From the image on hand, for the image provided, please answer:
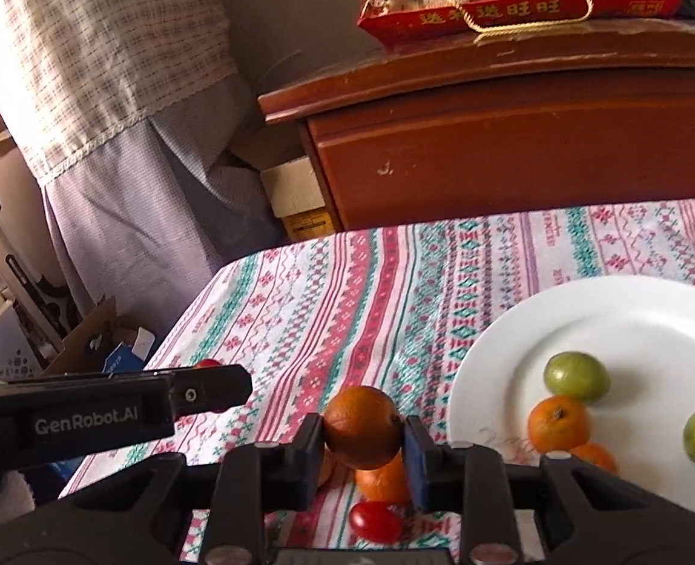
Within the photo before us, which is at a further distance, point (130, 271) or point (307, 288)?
point (130, 271)

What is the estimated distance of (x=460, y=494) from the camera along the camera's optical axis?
90 mm

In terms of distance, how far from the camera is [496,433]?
0.686ft

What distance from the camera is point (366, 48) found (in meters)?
0.72

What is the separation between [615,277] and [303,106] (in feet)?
0.94

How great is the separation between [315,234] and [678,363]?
504 mm

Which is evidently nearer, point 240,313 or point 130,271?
point 240,313

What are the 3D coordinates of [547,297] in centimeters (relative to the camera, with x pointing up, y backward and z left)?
(-0.8, -27.5, -13.1)

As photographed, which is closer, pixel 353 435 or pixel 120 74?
pixel 353 435

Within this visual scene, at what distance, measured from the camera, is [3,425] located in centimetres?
8.3

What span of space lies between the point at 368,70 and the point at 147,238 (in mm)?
404

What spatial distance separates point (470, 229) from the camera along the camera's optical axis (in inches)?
14.64

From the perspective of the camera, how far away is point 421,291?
34.4cm

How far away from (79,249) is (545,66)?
0.64 metres

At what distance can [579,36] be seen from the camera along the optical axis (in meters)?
0.26

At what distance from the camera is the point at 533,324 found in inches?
10.38

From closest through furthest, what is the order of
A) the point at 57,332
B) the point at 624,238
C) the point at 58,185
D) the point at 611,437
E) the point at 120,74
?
the point at 611,437
the point at 624,238
the point at 120,74
the point at 58,185
the point at 57,332

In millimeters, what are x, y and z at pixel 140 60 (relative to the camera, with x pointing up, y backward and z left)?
(289, -487, 265)

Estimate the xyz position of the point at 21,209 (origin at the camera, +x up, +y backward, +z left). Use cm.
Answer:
(14.3, -64.4, 58.0)

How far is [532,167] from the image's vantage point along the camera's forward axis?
352mm

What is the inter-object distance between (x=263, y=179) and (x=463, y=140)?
32.2cm

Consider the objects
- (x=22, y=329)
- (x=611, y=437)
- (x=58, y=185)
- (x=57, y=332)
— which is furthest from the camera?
(x=57, y=332)

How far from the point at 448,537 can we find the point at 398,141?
1.029 feet
